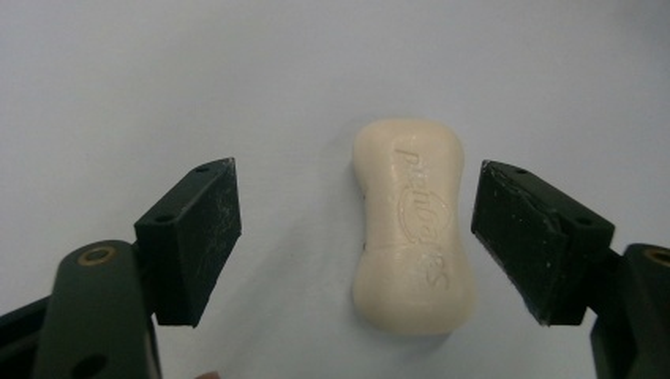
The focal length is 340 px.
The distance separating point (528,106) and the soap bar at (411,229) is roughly 0.111 m.
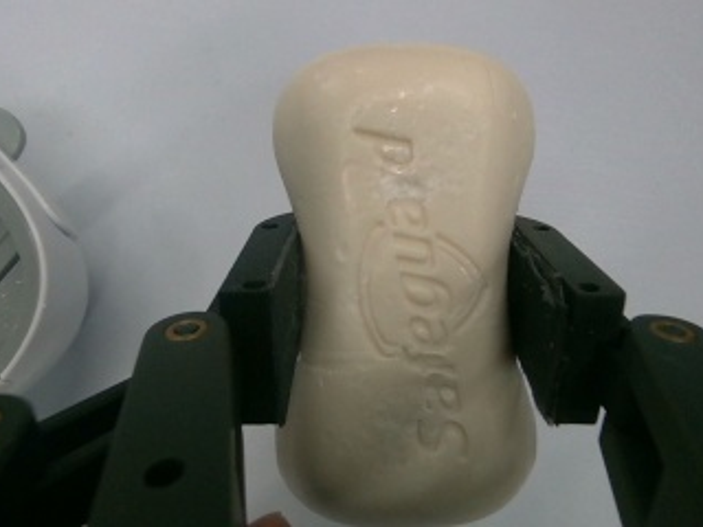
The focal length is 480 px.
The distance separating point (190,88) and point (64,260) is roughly 0.094 m.
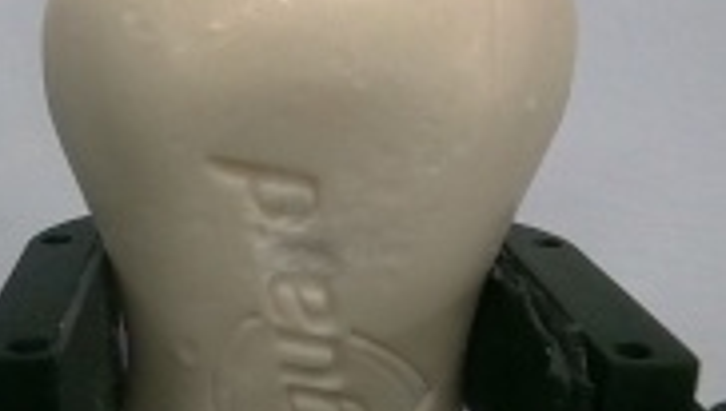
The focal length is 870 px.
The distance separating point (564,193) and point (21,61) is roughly 0.133 m.
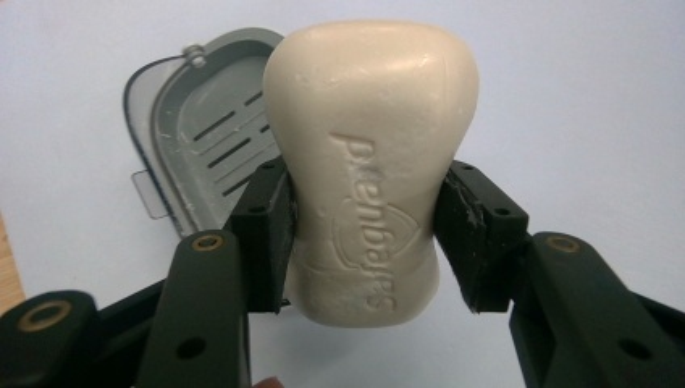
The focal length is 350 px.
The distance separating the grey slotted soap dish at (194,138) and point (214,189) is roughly 0.027 m.
